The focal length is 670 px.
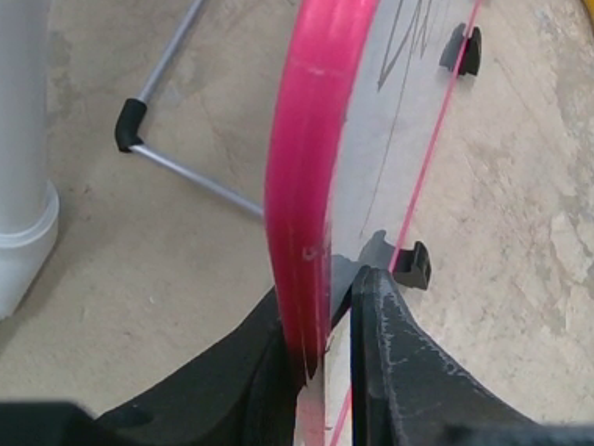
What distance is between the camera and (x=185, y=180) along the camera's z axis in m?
0.341

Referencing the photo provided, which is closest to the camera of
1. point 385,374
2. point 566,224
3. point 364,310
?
point 385,374

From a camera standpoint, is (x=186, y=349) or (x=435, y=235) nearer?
(x=186, y=349)

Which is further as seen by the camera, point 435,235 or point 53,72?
point 435,235

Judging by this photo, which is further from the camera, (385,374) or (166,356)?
(166,356)

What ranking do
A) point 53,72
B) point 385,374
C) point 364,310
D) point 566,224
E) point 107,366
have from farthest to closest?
point 566,224
point 53,72
point 107,366
point 364,310
point 385,374

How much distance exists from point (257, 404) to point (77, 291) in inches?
9.72

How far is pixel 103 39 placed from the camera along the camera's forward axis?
1.143 ft

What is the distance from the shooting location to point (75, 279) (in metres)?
0.310

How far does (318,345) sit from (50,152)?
253mm

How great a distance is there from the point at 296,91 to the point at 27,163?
0.558ft

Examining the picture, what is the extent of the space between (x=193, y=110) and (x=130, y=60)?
40mm

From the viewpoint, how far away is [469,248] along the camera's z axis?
15.18 inches

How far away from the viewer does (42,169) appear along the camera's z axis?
0.233 metres

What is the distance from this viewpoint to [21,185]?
8.94 inches

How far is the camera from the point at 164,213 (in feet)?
1.091

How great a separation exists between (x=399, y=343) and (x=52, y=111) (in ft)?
0.897

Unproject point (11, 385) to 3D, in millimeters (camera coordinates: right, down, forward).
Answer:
(-114, 65, 291)

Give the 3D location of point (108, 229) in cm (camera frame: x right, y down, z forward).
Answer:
(-8.6, 0.2, 32.2)

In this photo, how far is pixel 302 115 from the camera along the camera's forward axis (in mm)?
67

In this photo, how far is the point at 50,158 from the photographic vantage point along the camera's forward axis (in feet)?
1.058

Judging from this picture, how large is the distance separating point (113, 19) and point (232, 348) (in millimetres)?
294

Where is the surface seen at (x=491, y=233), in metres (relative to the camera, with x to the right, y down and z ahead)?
(0.117, 0.007, 0.394)
